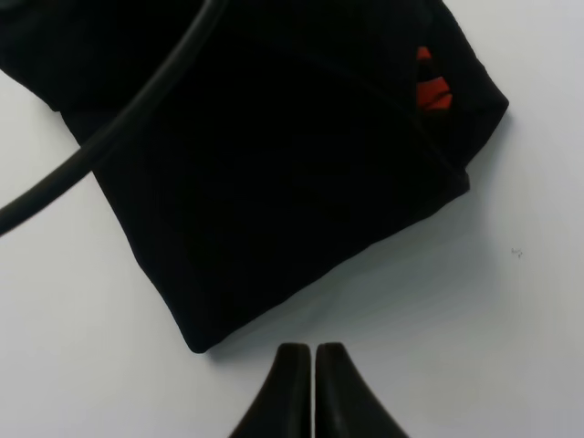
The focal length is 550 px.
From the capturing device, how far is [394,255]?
0.273 metres

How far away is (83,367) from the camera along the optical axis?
0.295 meters

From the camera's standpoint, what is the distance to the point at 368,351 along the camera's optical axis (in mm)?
274

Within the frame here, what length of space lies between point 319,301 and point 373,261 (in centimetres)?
3.4

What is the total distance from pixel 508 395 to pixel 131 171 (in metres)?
0.207

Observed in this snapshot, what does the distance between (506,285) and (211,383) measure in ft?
0.503

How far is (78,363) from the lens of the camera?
0.295m

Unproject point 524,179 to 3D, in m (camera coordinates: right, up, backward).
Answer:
(0.109, 0.019, -0.265)

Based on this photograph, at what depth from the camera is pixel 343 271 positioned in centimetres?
27.7

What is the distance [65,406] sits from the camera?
11.67 inches

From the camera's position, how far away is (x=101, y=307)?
0.962 feet

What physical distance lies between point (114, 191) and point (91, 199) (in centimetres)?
2.8

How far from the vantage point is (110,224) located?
0.958 feet

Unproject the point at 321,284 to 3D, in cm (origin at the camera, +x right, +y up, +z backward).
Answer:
(1.4, -3.2, -27.9)

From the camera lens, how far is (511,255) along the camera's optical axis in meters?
0.265

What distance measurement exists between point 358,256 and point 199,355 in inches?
3.76

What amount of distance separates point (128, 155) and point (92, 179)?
0.041m

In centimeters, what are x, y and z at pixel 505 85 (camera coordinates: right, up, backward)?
(10.0, 6.4, -26.6)
